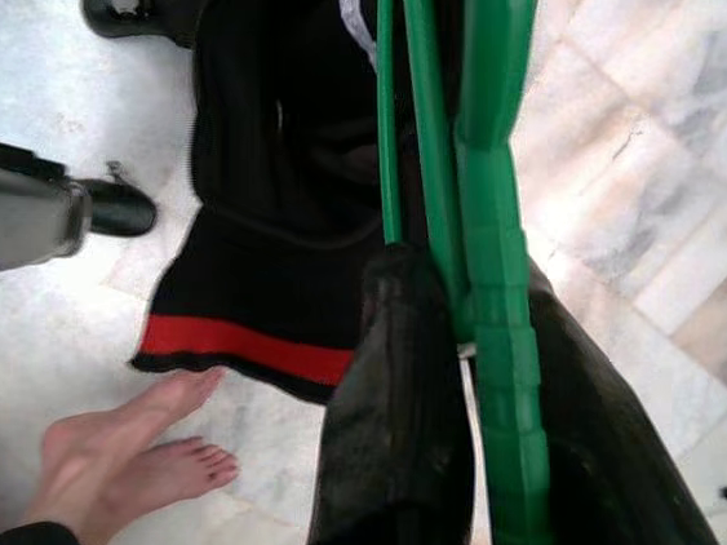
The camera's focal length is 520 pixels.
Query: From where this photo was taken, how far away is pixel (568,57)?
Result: 83.0 cm
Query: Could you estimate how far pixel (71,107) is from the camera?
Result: 68.5 cm
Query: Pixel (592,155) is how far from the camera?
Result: 86.0 cm
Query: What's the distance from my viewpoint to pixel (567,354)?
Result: 6.5 cm
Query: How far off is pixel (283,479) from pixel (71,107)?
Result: 61.8 cm
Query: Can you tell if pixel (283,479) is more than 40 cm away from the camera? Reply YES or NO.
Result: YES
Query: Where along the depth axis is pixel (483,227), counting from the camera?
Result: 6.2 cm
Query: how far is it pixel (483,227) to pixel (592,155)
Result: 90.1 cm
